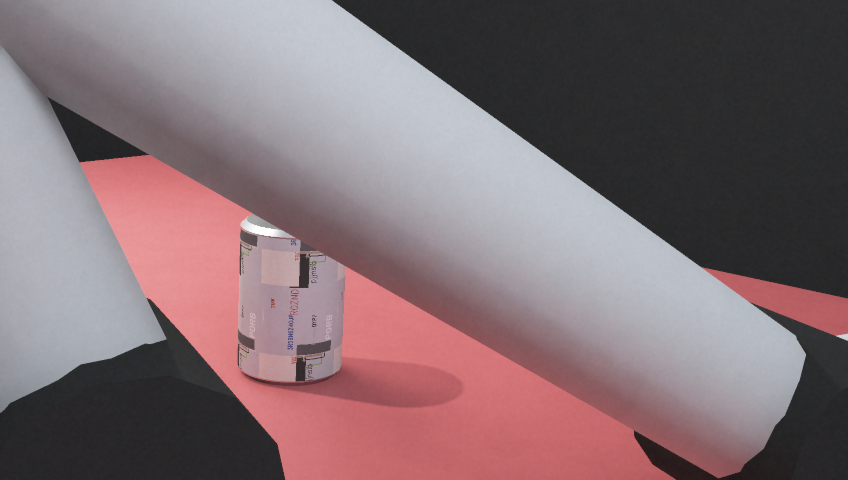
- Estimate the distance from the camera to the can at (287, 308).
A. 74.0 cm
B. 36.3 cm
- A.
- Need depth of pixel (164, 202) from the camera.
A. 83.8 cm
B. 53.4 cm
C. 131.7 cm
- C.
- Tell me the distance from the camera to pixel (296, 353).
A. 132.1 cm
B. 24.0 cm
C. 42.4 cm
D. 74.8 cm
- D.
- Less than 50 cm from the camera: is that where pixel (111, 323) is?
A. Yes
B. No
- A.
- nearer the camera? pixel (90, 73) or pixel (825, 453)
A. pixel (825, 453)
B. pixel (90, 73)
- B.
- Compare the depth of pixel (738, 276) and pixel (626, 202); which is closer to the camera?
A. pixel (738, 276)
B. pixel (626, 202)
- A.
